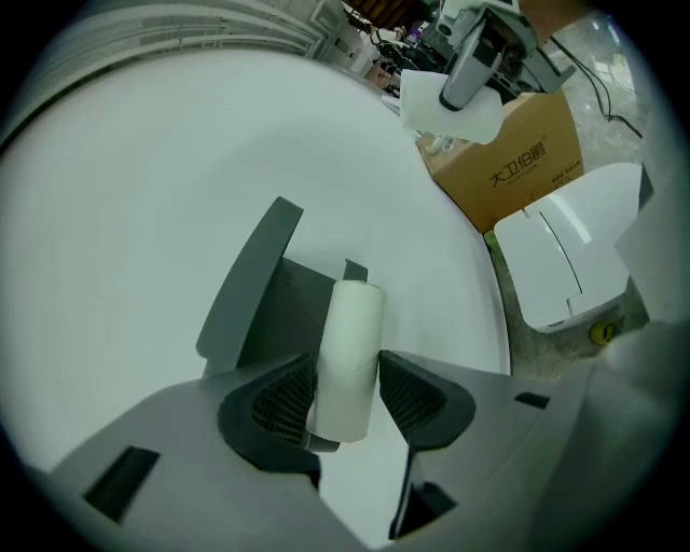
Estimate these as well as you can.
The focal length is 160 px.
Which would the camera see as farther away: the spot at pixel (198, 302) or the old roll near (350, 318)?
the spot at pixel (198, 302)

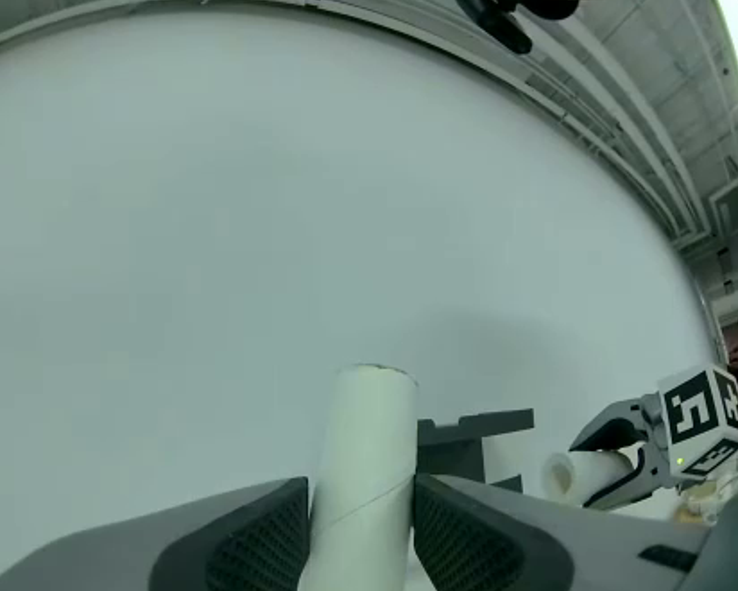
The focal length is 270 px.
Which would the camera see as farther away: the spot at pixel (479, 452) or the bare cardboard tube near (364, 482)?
the spot at pixel (479, 452)

